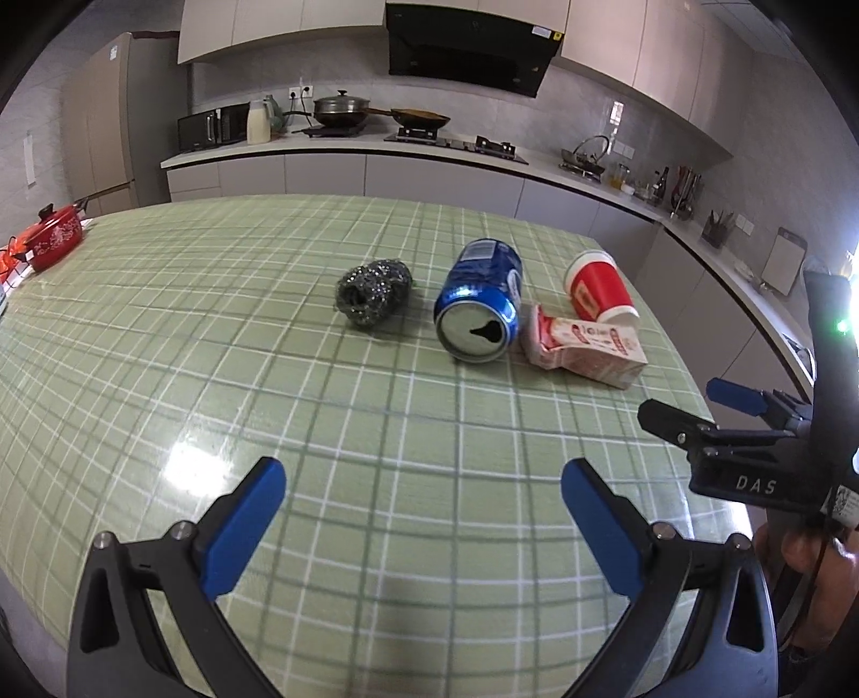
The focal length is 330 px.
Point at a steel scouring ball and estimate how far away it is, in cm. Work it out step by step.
Pixel: (375, 293)
Edges: (355, 266), (392, 313)
Span in pixels = √((392 − 355)² + (313 − 266)²) = 60 px
Actual span ≈ 4.8 cm
Distance = focal length × actual span ÷ span in pixels = 330 × 4.8 ÷ 60 = 26.4 cm
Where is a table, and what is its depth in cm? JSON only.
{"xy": [215, 333], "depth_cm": 24.0}
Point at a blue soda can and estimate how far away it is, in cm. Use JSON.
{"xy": [481, 301], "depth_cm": 21.2}
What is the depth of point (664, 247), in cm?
133.4
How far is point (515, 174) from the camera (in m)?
1.335
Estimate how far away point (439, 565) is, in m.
0.147
